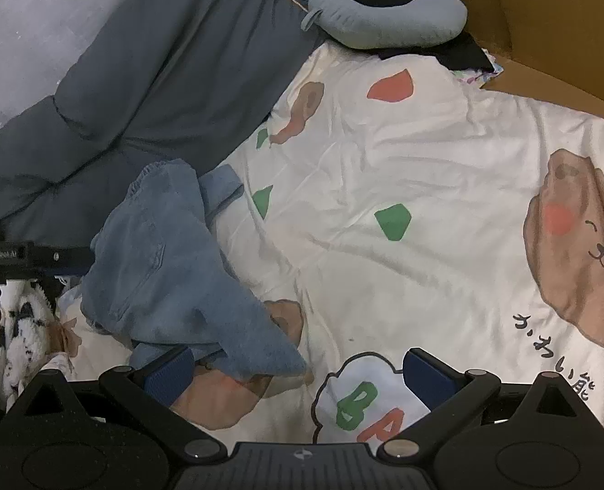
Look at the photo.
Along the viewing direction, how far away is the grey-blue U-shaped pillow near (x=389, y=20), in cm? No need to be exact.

Maybe 43 centimeters.

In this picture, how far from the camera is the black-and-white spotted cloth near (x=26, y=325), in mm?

Around 452 millimeters.

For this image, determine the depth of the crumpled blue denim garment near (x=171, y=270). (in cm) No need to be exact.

Somewhere near 39 centimeters.

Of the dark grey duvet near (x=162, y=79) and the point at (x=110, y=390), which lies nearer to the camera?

The point at (x=110, y=390) is the nearer one.

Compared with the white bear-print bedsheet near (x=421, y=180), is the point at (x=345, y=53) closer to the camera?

no

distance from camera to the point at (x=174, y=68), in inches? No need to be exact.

I'd estimate 21 inches.

